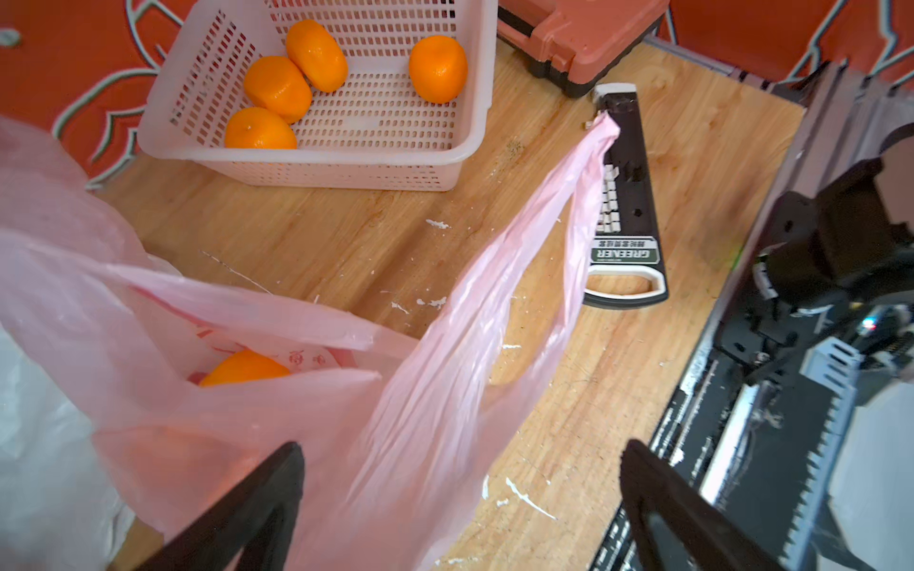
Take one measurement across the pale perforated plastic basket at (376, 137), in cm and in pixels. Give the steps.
Real size ≈ 35.3 cm
Edges: (153, 87), (491, 95)
Apparent size = √((491 - 153)² + (95 - 87)²) = 338 px
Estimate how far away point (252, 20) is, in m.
0.416
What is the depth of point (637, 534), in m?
0.087
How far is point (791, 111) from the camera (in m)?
0.400
